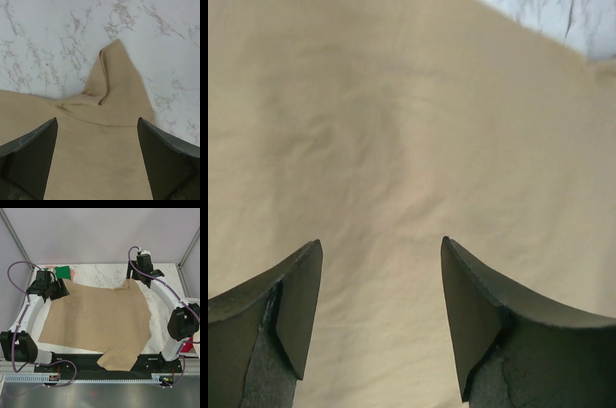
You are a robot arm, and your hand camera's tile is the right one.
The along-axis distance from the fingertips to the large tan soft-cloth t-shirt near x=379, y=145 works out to 16 cm.
